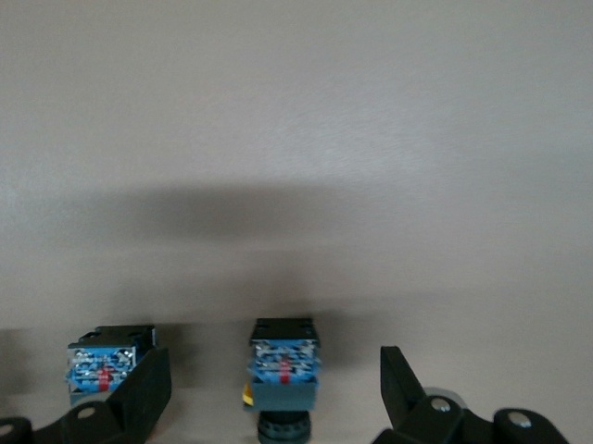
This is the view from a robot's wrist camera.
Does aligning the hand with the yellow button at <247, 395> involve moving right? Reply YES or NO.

NO.

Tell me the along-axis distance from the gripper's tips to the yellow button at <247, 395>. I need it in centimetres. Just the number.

2.1

